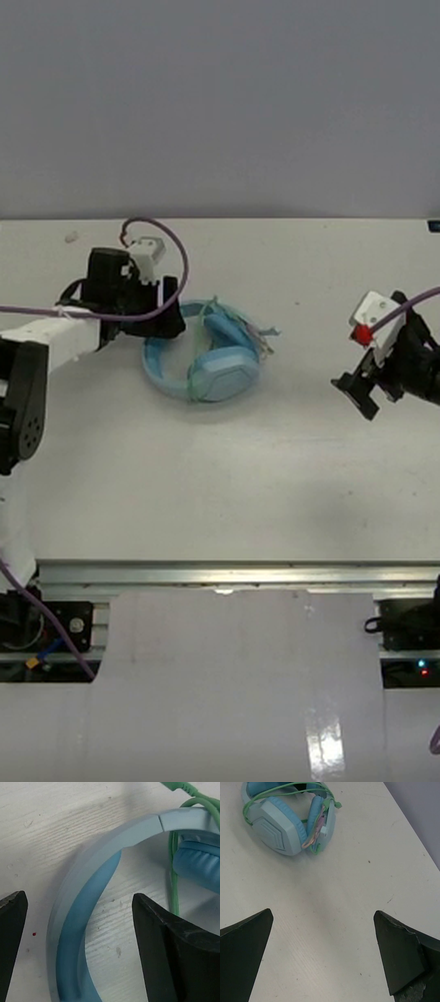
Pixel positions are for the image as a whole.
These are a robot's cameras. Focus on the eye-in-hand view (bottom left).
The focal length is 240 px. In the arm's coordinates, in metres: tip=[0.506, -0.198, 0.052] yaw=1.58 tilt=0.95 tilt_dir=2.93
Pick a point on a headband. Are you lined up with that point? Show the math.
Headband: pixel (73, 924)
Where the gripper would land if it went straight down: (78, 898)
Error right in the picture ≈ -0.005 m
Error up in the picture ≈ -0.013 m
Picture right, in the arm's axes = (cos(yaw), sin(yaw)) = (cos(1.58), sin(1.58)) = (-0.009, 1.000)
Picture up, in the arm's axes = (-sin(yaw), cos(yaw)) = (-1.000, -0.009)
Move = error right × picture right + error up × picture up = -0.005 × (-0.009, 1.000) + (-0.013) × (-1.000, -0.009) = (0.013, -0.005) m
Target = tip + move = (0.506, -0.198) + (0.013, -0.005) = (0.519, -0.203) m
Length of the move = √(0.013² + (-0.005)²) = 0.014 m
Lined up (within 0.02 m)? 0.014 < 0.02, so yes
